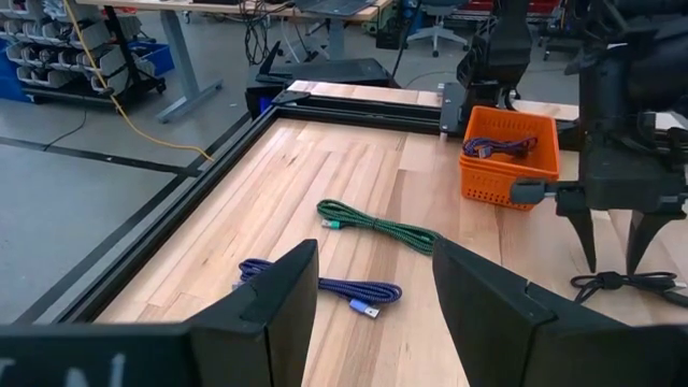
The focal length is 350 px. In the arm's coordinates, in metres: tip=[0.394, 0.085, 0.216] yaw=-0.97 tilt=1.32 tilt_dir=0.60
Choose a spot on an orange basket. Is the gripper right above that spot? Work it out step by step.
Orange basket: pixel (490, 173)
Going straight down, the gripper lands: below the image
Gap right in the image ~ 0.169 m
Gap up in the image ~ 0.299 m
Image right, in the arm's axes = (cos(yaw), sin(yaw)) = (cos(-0.97), sin(-0.97)) = (0.565, -0.825)
Image up, in the arm's axes = (-sin(yaw), cos(yaw)) = (0.825, 0.565)
Move = gap right * image right + gap up * image up = 0.169 * (0.565, -0.825) + 0.299 * (0.825, 0.565) = (0.342, 0.030) m
New position = tip + move = (0.394, 0.085) + (0.342, 0.030) = (0.736, 0.115) m
Length of the move = sqrt(0.342**2 + 0.030**2) = 0.343 m
Lined up (within 0.02 m)? 0.343 >= 0.02, so no
